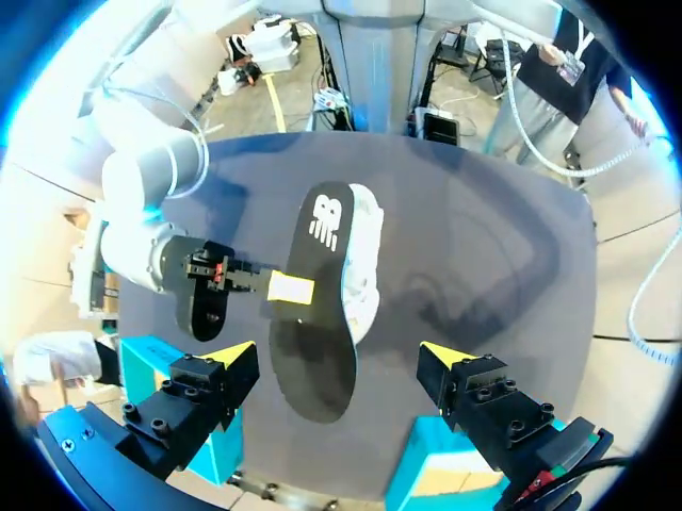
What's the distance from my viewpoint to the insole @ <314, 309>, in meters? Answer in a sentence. The insole @ <314, 309> has a depth from the camera of 0.206m.
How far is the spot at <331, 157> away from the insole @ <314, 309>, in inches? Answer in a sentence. Between the spot at <331, 157> and the insole @ <314, 309>, the distance is 16.4in.
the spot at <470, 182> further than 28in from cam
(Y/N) N
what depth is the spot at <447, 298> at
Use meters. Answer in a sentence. The distance between the lens and the spot at <447, 298> is 0.416m.
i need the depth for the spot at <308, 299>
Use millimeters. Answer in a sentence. The spot at <308, 299> is at a depth of 207mm.
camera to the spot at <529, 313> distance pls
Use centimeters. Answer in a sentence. Measured from the camera, the spot at <529, 313> is 37.7cm away.
